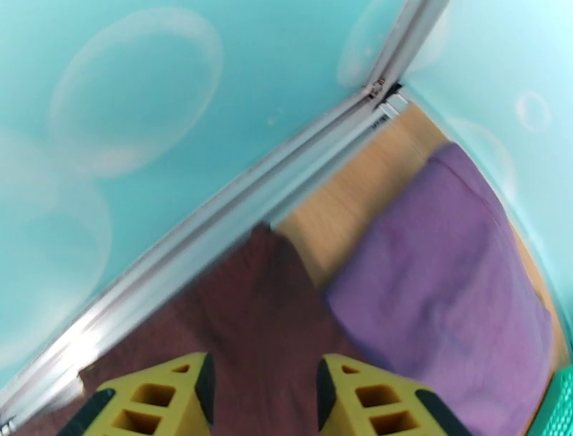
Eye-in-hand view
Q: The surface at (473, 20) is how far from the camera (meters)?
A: 0.202 meters.
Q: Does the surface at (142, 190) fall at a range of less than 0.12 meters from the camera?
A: No.
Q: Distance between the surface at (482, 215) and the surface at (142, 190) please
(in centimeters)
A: 28.0 centimeters.
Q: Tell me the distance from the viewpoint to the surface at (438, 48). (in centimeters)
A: 26.7 centimeters.
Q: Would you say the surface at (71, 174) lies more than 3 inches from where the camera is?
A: Yes.
